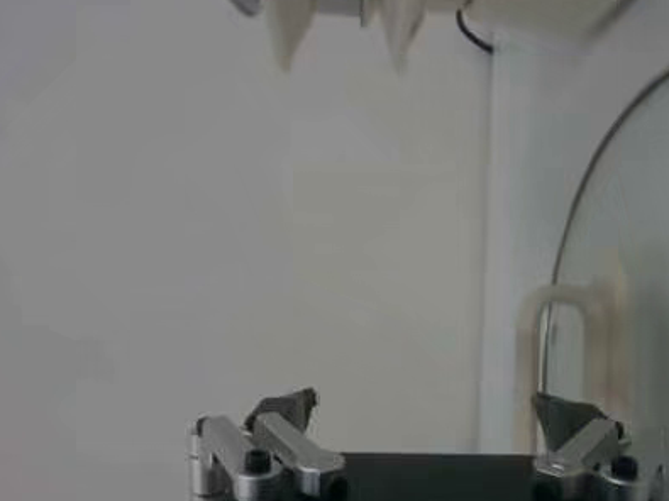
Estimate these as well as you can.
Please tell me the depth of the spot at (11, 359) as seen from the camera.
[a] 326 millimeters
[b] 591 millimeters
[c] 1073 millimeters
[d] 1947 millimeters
b
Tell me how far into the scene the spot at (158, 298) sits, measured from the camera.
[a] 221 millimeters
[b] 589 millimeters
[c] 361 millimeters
b
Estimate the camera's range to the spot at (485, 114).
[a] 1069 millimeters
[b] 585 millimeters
b
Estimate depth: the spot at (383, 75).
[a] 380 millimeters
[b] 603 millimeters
b
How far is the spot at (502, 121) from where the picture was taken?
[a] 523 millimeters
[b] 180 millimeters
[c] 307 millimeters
a
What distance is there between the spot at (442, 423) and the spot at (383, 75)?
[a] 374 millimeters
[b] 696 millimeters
a
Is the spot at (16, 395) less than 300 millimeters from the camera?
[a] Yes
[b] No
b
